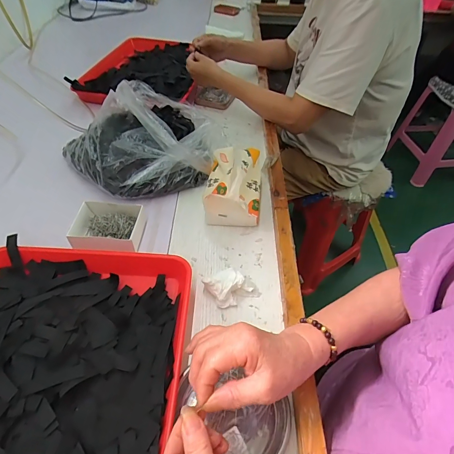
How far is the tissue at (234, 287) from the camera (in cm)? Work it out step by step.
Endpoints: (211, 295), (250, 279)
Actual size ≈ 6.1 cm
Size in the image = sqrt((250 - 211)^2 + (295 - 279)^2) = 42 px
Focal length ≈ 310 px
Distance from the camera = focal length * actual size / size in the image = 310 * 6.1 / 42 = 45.0 cm
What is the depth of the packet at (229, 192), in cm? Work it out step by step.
Endpoints: (231, 147), (231, 226)
Actual size ≈ 14.2 cm
Size in the image = 226 - 147 = 79 px
Distance from the camera = focal length * actual size / size in the image = 310 * 14.2 / 79 = 55.7 cm
